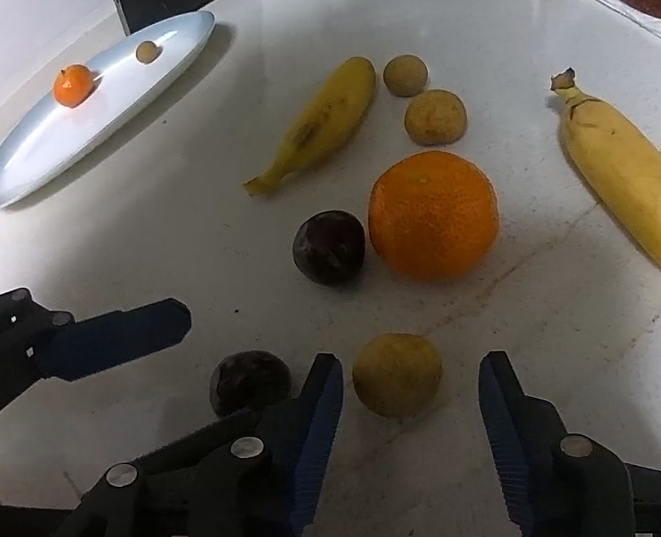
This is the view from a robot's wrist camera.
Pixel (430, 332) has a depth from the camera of 14.7 cm.
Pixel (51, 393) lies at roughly 19.3 cm from the camera.
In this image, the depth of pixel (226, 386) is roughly 13.8 cm.
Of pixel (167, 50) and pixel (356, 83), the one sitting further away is pixel (167, 50).
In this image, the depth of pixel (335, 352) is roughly 15.6 cm.
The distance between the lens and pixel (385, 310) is 15.8 cm.
